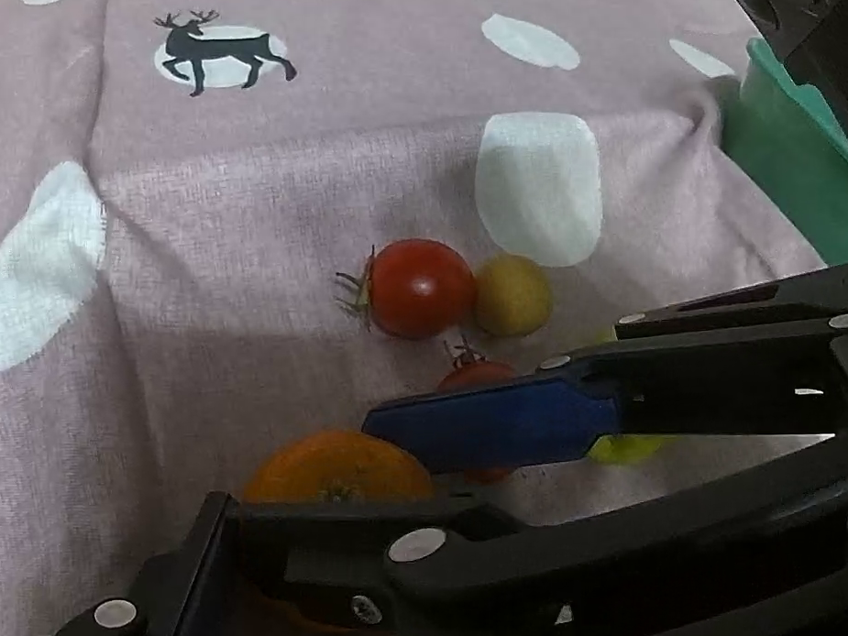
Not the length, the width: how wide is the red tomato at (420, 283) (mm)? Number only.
32
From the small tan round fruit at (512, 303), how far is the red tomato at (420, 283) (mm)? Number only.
29
